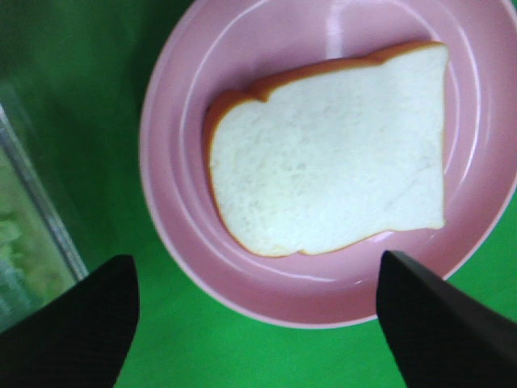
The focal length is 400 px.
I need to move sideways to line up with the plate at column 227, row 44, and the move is 0.012 metres left.
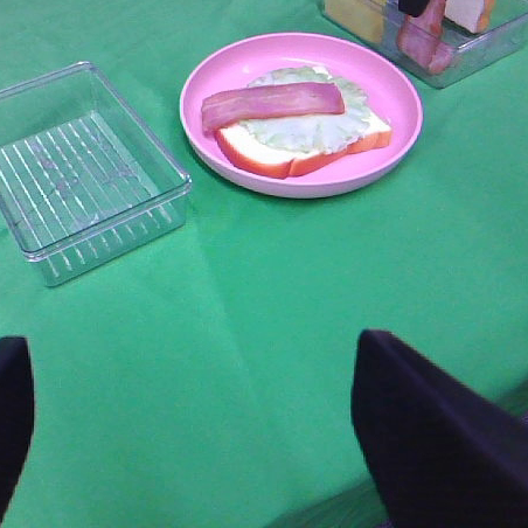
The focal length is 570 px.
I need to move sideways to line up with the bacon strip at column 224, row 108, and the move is 0.037 metres right.
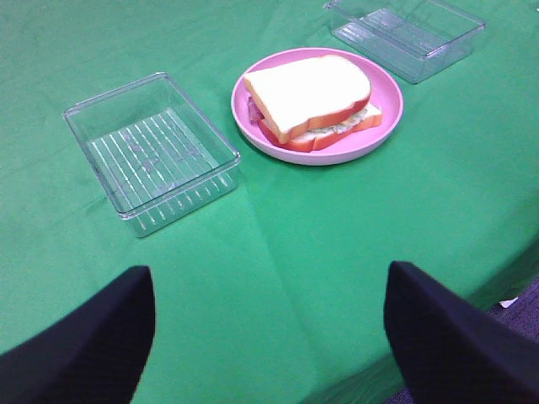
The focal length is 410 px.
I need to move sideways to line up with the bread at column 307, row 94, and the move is 0.053 metres right.
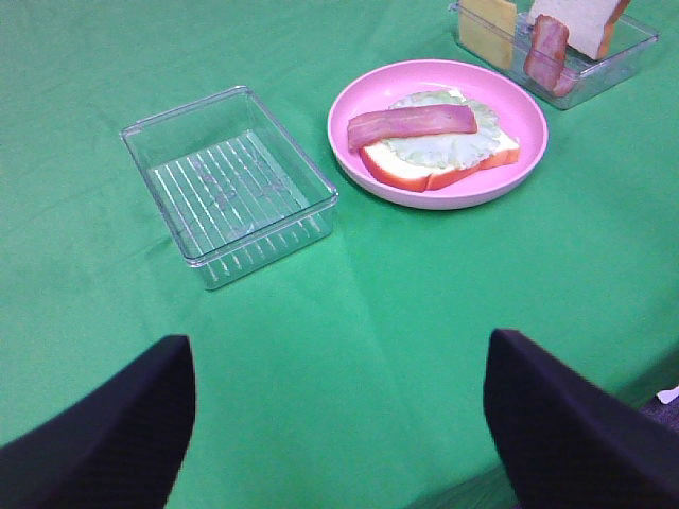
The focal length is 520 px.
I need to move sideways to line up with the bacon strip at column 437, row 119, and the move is 0.104 metres right.
